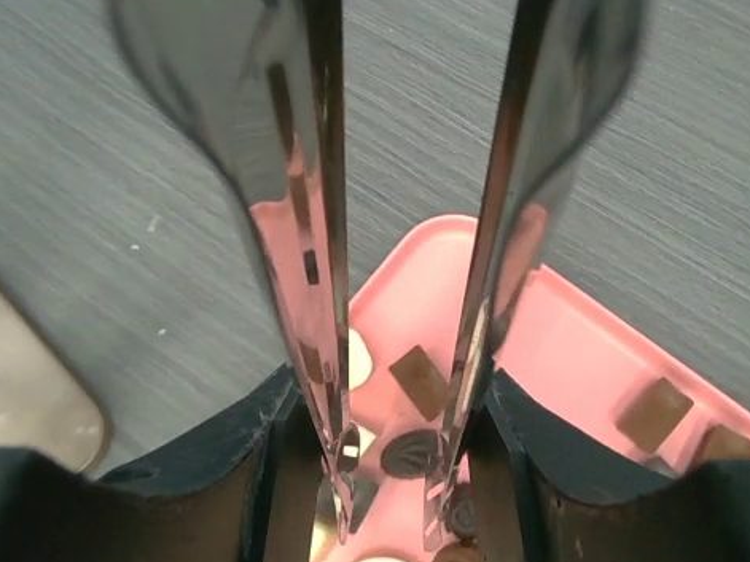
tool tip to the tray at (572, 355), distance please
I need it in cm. 21.0 centimeters in a straight line.
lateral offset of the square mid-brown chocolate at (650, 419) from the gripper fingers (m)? 0.127 meters to the right to line up with the square mid-brown chocolate at (650, 419).
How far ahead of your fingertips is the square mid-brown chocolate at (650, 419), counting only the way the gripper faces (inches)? 2.8 inches more.
